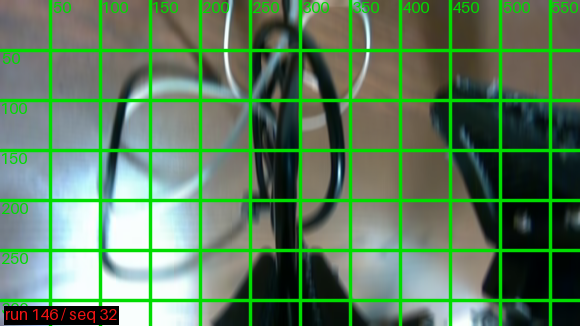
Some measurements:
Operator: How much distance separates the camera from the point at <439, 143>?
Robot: 42.9 cm
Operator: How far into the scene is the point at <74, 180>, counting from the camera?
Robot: 22.0 cm
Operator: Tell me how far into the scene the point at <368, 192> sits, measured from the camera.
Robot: 38.9 cm
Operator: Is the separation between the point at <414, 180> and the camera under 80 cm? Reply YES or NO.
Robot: YES
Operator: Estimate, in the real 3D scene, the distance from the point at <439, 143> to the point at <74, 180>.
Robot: 43.6 cm
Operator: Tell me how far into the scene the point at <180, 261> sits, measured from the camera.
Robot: 28.9 cm
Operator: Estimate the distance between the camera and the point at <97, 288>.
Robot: 25.9 cm
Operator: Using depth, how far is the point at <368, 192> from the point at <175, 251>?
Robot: 24.3 cm
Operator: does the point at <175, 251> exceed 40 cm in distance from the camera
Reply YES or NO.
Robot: NO
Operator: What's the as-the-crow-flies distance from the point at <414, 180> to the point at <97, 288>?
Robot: 40.0 cm
